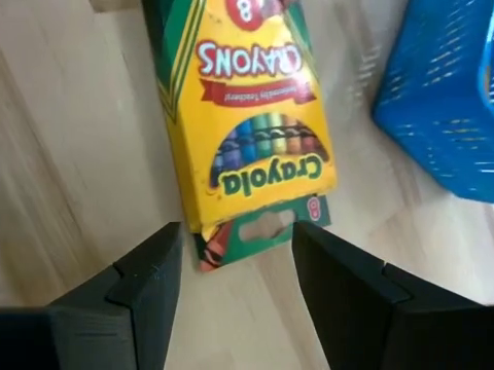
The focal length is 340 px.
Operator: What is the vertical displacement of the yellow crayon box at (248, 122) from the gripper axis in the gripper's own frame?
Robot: Seen from the wrist camera, the yellow crayon box at (248, 122) sits off the gripper axis vertically, at 3.2 cm up.
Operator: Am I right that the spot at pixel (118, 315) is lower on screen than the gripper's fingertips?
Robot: Yes.
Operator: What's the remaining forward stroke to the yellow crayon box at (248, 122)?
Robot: In the gripper's forward direction, the gap from the tips to the yellow crayon box at (248, 122) measures 3.4 cm.
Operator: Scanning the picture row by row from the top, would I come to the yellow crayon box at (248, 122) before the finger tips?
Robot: Yes.
